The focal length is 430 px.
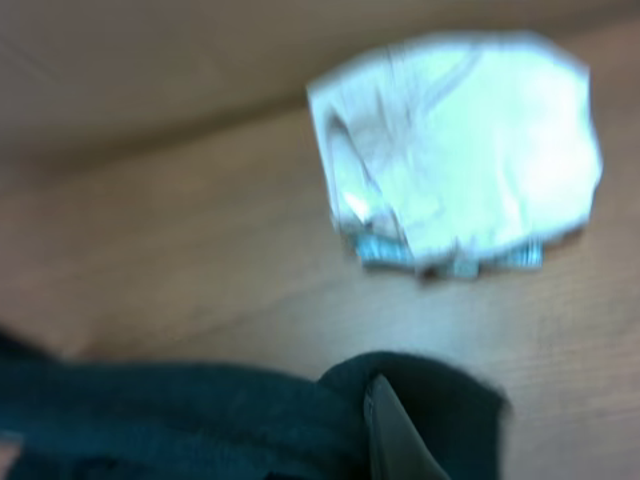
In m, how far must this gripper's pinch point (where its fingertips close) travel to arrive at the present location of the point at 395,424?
0.028

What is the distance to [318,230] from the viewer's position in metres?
0.540

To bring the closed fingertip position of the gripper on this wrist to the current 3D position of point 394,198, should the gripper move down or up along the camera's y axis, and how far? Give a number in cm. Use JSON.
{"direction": "up", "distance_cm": 7.8}

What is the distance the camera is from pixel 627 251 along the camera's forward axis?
17.02 inches

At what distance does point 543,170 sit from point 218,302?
397 millimetres

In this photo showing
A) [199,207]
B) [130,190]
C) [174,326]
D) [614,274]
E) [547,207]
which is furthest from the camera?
[130,190]

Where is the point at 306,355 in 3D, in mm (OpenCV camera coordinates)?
(-14, 130, 491)

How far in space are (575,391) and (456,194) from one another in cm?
22.8

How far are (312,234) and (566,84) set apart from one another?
322 mm

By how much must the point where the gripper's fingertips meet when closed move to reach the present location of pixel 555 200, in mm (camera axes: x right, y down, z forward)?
(220, -73, 305)

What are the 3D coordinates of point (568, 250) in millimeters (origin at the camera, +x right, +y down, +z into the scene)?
(272, 11, 449)

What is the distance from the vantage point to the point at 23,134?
1.882 feet

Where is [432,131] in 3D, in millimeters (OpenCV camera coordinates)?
(122, -117, 455)

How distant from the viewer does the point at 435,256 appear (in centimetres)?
41.1

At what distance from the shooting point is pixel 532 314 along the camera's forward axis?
438mm

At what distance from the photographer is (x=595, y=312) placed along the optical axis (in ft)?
1.383

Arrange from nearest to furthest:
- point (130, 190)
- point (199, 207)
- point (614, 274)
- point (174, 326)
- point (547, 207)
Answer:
point (547, 207), point (614, 274), point (174, 326), point (199, 207), point (130, 190)

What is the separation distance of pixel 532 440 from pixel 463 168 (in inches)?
10.93

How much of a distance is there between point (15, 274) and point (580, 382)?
0.731 meters

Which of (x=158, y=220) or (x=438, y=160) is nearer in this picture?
(x=438, y=160)

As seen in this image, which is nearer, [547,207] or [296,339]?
[547,207]

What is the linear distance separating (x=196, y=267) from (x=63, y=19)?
29.4cm

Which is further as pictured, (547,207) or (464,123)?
(464,123)

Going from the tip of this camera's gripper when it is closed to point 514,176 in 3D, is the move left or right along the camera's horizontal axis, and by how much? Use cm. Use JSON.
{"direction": "right", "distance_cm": 18.7}

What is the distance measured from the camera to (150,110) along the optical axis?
1.869 ft

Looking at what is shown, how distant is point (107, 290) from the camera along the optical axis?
1.945ft

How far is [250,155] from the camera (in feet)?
1.989
